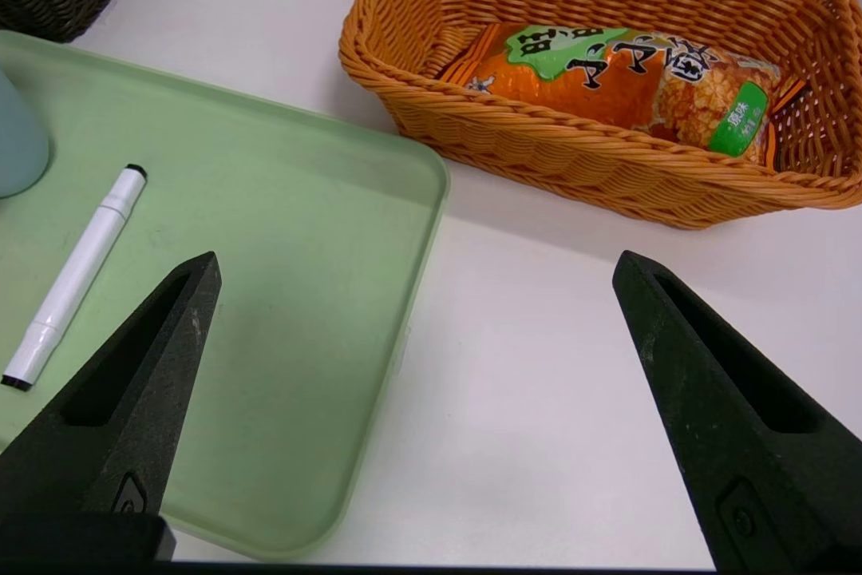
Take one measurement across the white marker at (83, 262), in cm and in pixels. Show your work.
Actual size ~ 14.9 cm
Edges: (14, 387), (137, 165)
Apparent size = sqrt((137 - 14)**2 + (387 - 165)**2) = 254 px
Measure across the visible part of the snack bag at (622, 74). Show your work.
Actual size ~ 19.7 cm
Edges: (477, 37), (768, 113)
Apparent size = sqrt((768 - 477)**2 + (113 - 37)**2) = 301 px
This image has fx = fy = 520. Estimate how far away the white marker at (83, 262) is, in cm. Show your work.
Depth = focal length * actual size / apparent size = 520 * 14.9 / 254 = 30.5 cm
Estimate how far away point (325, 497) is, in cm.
26.5
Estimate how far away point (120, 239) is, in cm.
32.7
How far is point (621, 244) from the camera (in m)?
0.340
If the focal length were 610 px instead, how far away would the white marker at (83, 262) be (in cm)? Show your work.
Depth = focal length * actual size / apparent size = 610 * 14.9 / 254 = 35.8 cm
